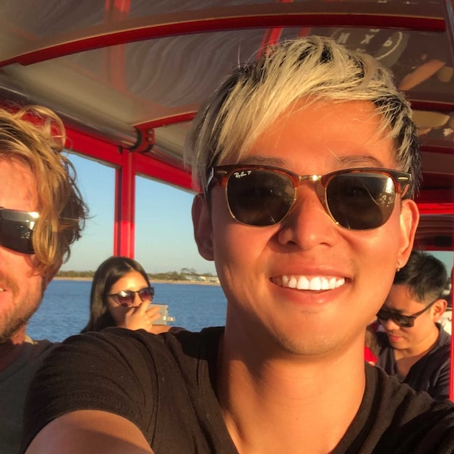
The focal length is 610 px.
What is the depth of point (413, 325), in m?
1.105
